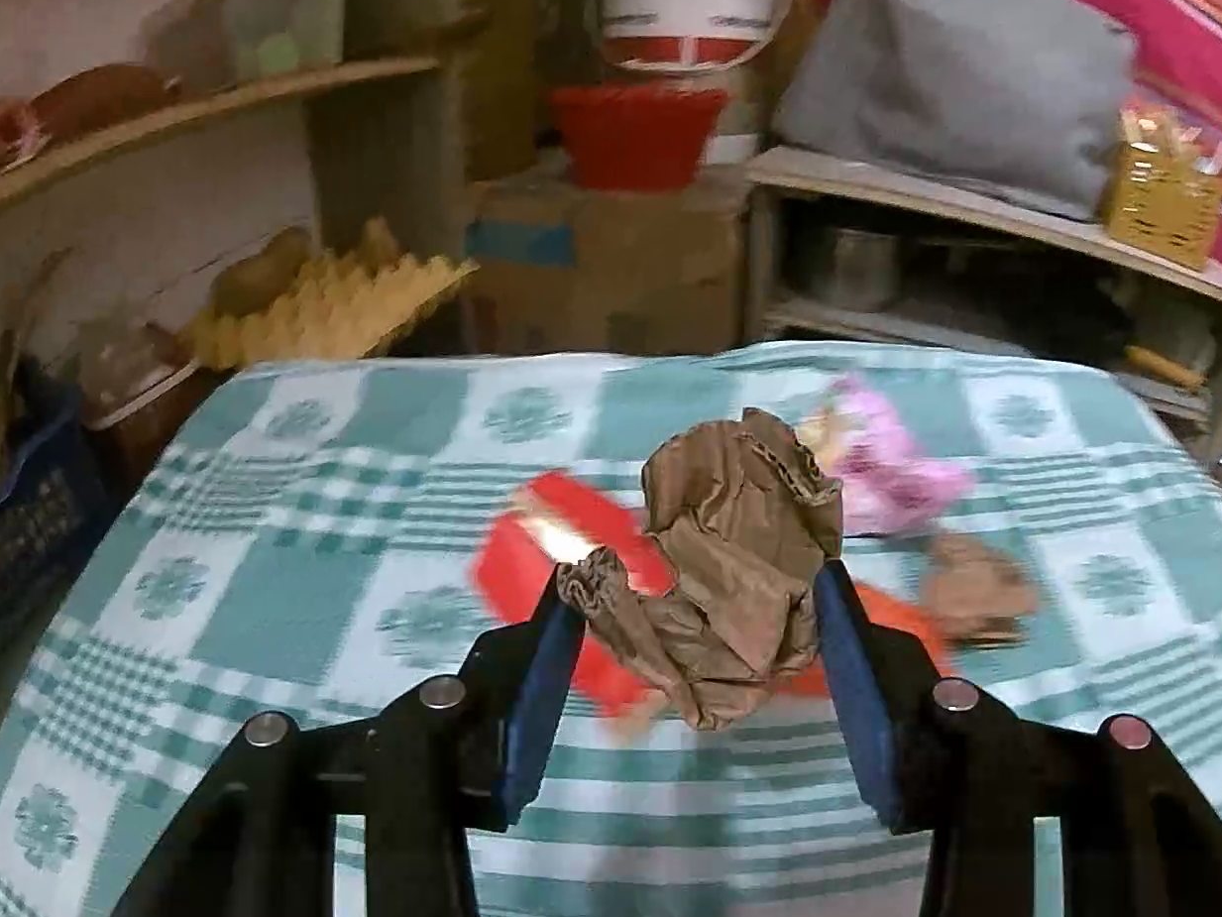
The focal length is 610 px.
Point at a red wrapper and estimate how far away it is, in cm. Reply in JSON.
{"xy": [524, 563], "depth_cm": 21.4}
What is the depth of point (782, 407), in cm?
36.2
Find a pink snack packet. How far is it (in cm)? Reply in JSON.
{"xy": [887, 461], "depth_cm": 25.9}
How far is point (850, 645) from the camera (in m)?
0.09
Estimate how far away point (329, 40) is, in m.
0.46
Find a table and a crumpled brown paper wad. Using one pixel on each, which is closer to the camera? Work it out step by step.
Table: at (231, 589), depth ≈ 22.3 cm
Crumpled brown paper wad: at (732, 563), depth ≈ 11.7 cm
Depths: 11.7 < 22.3
Closer to the camera: crumpled brown paper wad
